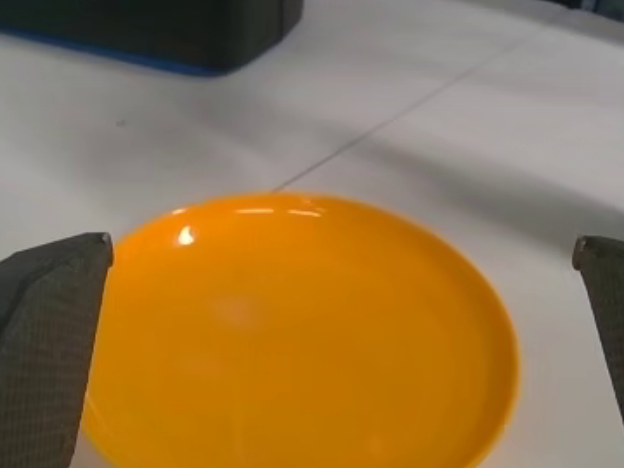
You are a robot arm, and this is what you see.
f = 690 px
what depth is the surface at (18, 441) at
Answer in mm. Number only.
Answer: 69
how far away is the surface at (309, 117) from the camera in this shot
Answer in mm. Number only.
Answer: 497
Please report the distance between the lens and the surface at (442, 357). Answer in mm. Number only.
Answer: 306
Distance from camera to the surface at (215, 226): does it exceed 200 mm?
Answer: Yes.
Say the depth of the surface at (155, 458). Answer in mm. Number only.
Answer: 253
